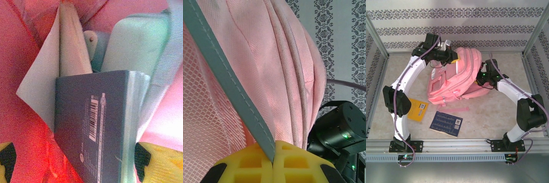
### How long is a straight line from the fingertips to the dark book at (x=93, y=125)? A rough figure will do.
3 centimeters

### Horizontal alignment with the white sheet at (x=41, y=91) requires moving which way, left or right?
left

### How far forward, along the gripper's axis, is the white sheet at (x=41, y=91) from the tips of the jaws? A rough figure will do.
10 centimeters

